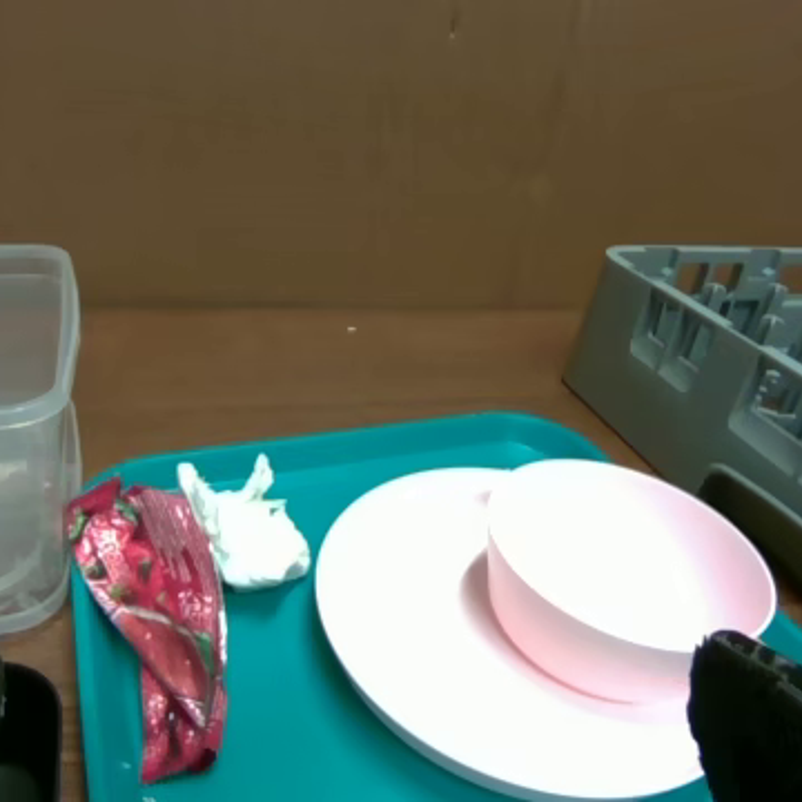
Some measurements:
Input: Looking at this frame, how far are the fingertips from the pink bowl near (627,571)? (in centimeters) Number only.
Output: 30.4
Input: how far is the white tissue off the gripper centerline, left or right? (in centimeters) Number only. Positive means right.
Output: -4.2
Input: How far into the scene is the white tissue, counting from the camera? (in centimeters) Number only.
Output: 32.3
